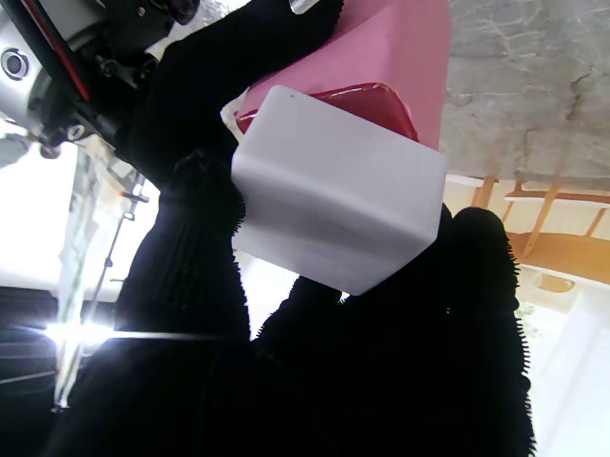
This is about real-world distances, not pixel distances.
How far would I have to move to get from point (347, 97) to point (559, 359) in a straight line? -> The straight-line distance between point (347, 97) and point (559, 359) is 42.3 cm.
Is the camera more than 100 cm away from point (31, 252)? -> Yes
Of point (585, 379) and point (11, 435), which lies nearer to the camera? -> Point (585, 379) and point (11, 435) differ in depth, and the closer of them is point (585, 379).
